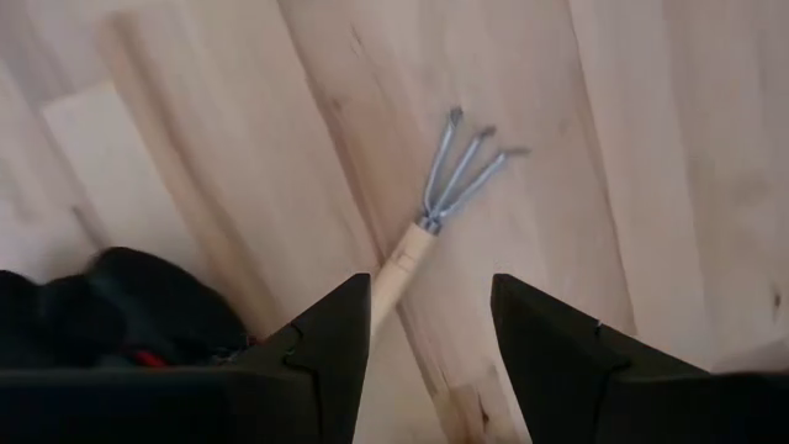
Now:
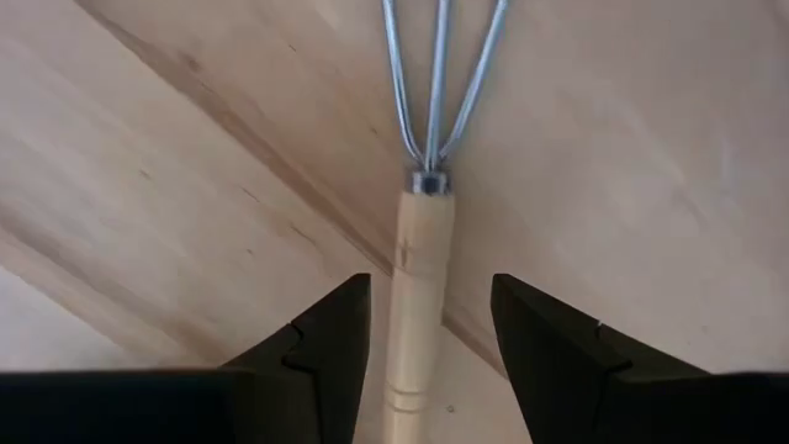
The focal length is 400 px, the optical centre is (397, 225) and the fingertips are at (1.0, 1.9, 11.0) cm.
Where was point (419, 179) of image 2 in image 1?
[425, 221]
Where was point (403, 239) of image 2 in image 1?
[402, 248]
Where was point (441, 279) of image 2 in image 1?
[412, 275]
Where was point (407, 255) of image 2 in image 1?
[401, 256]
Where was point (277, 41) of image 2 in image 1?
[388, 117]
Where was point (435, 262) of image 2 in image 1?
[414, 265]
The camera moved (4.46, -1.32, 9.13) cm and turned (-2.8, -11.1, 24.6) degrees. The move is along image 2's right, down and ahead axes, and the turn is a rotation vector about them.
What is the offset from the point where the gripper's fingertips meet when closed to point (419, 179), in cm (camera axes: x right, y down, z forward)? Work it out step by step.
Same point in image 1: (425, 221)
Lens distortion: small
Corrected for the turn = (425, 221) rotated by (2.8, 11.1, -24.6) degrees = (494, 173)
Disparity in x = 494 - 419 = 75 px
Pixels from centre = 494 - 397 = 97 px
Depth = (focal length · move right - pixels from centre · move ahead) / disparity = (400 · 4.46 - 97 · 9.13) / 75 = (1784 - 885.61) / 75 = 898.39 / 75 = 12.0 cm
Right of the camera = (x - centre x) · depth / focal length = (419 - 397) · 12.0 / 400 = 0.7 cm
Down from the camera = (y - centre y) · depth / focal length = (179 - 225) · 12.0 / 400 = -1.4 cm
From the fingertips = (right, down, depth) - fingertips = (0.7, -1.4, 12.0) - (1.0, 1.9, 11.0) = (-0.3, -3.3, 1.0) cm
Would closing now pinch that exact spot? no
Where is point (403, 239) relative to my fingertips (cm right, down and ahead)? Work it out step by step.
Same point in image 1: (402, 248)
Lens distortion: small
Corrected for the turn = (402, 248) rotated by (2.8, 11.1, -24.6) degrees = (483, 208)
Disparity in x = 483 - 403 = 80 px
Pixels from centre = 483 - 397 = 86 px
Depth = (focal length · move right - pixels from centre · move ahead) / disparity = (400 · 4.46 - 86 · 9.13) / 80 = (1784 - 785.18) / 80 = 998.82 / 80 = 12.5 cm
Right of the camera = (x - centre x) · depth / focal length = (403 - 397) · 12.5 / 400 = 0.2 cm
Down from the camera = (y - centre y) · depth / focal length = (239 - 225) · 12.5 / 400 = 0.4 cm
From the fingertips = (right, down, depth) - fingertips = (0.2, 0.4, 12.5) - (1.0, 1.9, 11.0) = (-0.8, -1.5, 1.5) cm
Would closing now pinch that exact spot? no
